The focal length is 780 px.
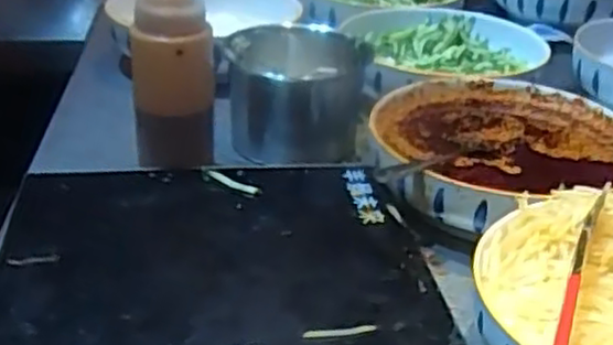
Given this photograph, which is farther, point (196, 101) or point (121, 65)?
point (121, 65)

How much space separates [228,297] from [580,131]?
14.80 inches

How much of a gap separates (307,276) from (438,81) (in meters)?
0.296

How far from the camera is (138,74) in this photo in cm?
63.6

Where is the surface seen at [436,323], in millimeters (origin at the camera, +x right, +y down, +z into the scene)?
(83, 96, 494)

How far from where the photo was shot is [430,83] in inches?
29.61

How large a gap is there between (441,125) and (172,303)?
0.320 m

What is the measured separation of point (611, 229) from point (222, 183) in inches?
11.80

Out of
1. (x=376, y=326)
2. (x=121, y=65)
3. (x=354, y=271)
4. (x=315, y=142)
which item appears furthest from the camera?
(x=121, y=65)

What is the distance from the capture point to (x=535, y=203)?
1.813 ft

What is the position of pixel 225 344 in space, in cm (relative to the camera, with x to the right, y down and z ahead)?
(-4.9, 10.4, 46.6)

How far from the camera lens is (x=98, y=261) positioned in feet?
1.778

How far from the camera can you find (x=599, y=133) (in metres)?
0.698

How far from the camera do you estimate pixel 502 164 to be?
25.03 inches

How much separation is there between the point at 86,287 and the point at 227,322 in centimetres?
10.1

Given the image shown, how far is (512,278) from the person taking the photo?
1.645ft

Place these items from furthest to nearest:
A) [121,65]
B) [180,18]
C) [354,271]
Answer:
1. [121,65]
2. [180,18]
3. [354,271]

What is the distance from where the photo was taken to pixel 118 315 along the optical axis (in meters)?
0.483

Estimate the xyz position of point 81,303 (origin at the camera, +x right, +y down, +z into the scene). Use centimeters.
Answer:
(-14.4, 8.4, 49.4)

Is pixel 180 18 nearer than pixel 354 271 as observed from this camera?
No

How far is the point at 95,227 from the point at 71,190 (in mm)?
58

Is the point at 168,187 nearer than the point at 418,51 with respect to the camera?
Yes

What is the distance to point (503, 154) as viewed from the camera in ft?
2.137
